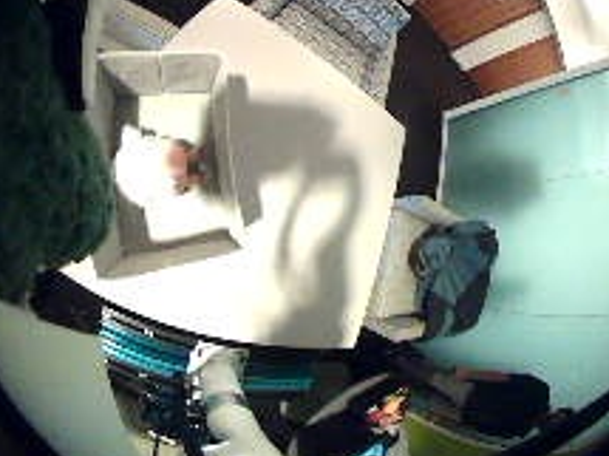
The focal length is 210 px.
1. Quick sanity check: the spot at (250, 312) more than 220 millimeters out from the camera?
Yes
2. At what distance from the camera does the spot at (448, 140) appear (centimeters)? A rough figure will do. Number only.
214
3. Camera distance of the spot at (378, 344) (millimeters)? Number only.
1789
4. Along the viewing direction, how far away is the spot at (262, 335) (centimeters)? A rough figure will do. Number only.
51
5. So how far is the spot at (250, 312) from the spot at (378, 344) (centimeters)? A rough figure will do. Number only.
173
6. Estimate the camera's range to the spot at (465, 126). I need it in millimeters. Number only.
1929
